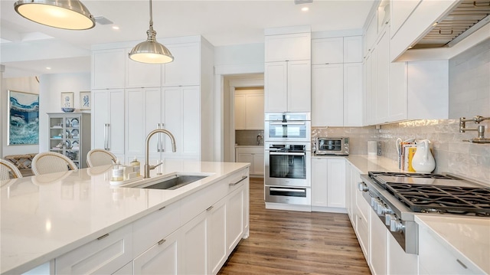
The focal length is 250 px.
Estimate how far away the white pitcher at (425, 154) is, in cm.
216.6
